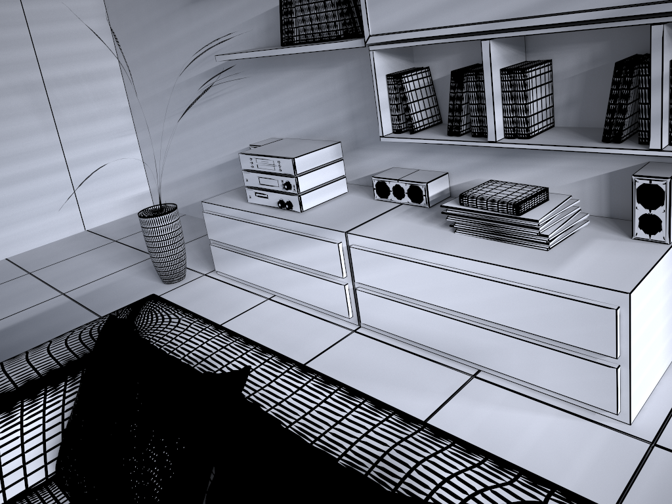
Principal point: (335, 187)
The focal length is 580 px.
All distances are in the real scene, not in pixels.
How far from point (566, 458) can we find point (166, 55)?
3.52 m

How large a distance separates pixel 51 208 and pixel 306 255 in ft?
8.81

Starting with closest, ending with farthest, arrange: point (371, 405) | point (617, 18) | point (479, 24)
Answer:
point (371, 405)
point (617, 18)
point (479, 24)

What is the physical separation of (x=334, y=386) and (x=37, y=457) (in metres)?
0.82

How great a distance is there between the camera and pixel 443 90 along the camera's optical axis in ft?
8.33

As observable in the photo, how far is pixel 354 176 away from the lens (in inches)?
123

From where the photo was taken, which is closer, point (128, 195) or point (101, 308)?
point (101, 308)

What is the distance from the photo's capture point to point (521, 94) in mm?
2058

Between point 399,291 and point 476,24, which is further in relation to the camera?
point 399,291

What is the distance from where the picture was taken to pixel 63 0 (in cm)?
432

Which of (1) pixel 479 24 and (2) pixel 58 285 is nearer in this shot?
(1) pixel 479 24

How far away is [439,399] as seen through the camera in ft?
6.63

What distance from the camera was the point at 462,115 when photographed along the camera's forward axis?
7.41 feet

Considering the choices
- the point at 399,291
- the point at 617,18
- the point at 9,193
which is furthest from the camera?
the point at 9,193

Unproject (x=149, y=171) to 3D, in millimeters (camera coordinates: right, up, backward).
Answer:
(-1569, 135, -4860)

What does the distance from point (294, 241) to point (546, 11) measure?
4.79 feet

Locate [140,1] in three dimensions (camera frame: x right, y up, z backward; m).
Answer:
(-1.40, 1.33, -4.15)

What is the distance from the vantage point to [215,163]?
4081mm

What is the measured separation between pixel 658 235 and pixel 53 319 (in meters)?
2.89

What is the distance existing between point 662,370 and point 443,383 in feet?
2.41

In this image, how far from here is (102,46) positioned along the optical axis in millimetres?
4550

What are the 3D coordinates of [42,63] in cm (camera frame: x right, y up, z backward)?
(-216, 91, -426)

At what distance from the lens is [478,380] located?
2.09 metres
